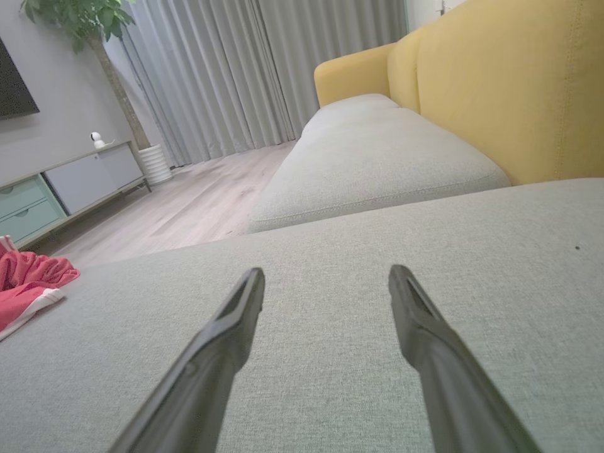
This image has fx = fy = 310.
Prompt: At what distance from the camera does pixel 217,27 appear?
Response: 348.1 cm, roughly.

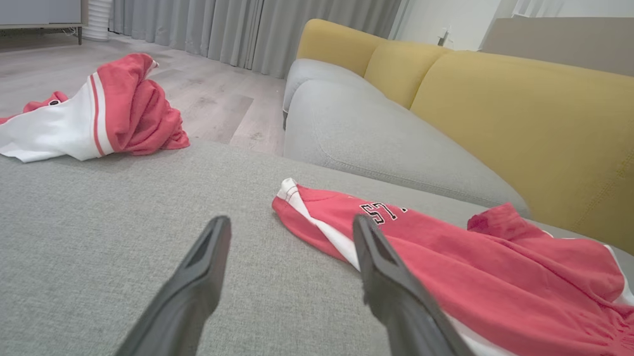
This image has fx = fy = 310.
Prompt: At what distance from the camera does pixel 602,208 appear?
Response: 70.7 cm, roughly.

